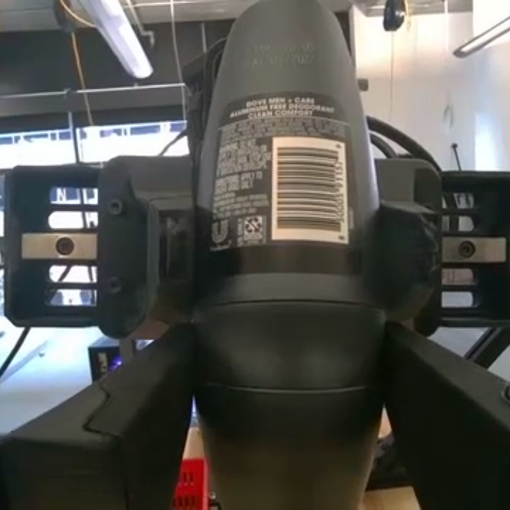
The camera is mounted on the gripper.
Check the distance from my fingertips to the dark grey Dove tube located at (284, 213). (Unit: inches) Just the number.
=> 1.3
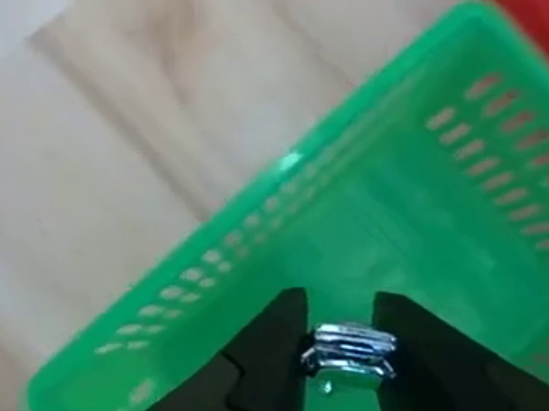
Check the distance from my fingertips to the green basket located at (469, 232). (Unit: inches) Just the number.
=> 3.8
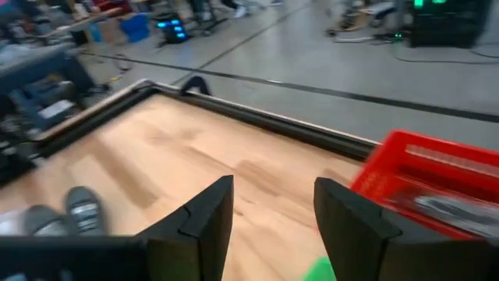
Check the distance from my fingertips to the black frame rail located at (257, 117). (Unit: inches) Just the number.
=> 13.2
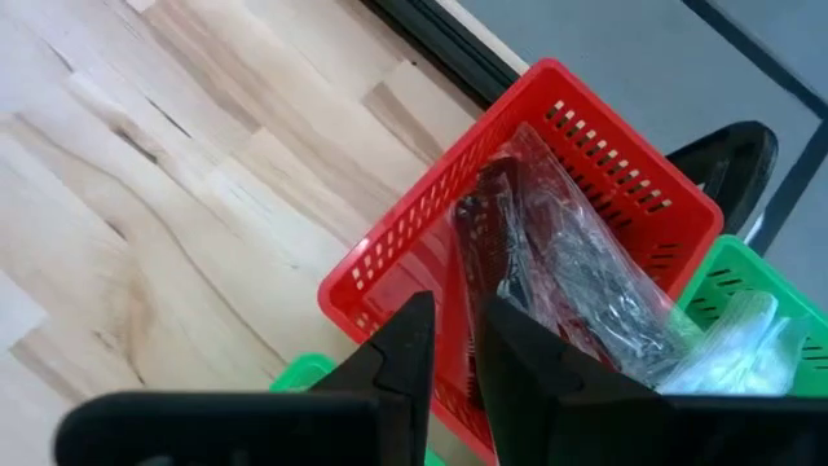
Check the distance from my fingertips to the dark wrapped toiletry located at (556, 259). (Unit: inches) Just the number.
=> 3.6
